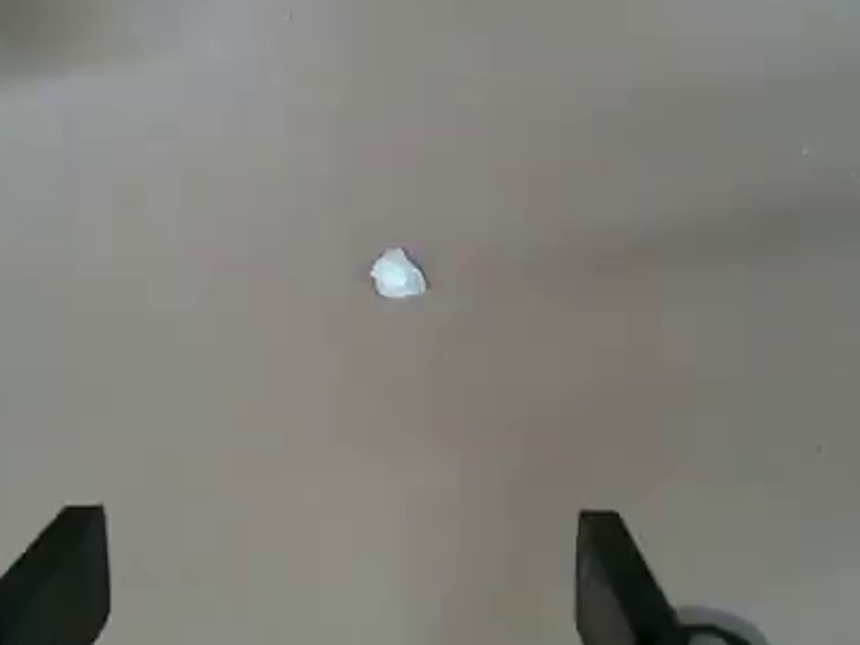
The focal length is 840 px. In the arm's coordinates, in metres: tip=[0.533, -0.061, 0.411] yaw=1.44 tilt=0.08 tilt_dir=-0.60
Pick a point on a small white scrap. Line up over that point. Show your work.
Small white scrap: at (398, 280)
Going straight down, the gripper lands at: (412, 207)
Offset right in the image: about -0.010 m
Offset up in the image: about -0.050 m
Image right, in the arm's axes = (cos(yaw), sin(yaw)) = (cos(1.44), sin(1.44)) = (0.130, 0.991)
Image up, in the arm's axes = (-sin(yaw), cos(yaw)) = (-0.991, 0.130)
Move = offset right * image right + offset up * image up = -0.010 * (0.130, 0.991) + (-0.050) * (-0.991, 0.130) = (0.048, -0.016) m
Goal = tip + move = (0.533, -0.061) + (0.048, -0.016) = (0.581, -0.077) m
Distance to move = sqrt(0.048^2 + (-0.016)^2) = 0.051 m
Already lined up (within 0.02 m)? 0.051 >= 0.02, so no
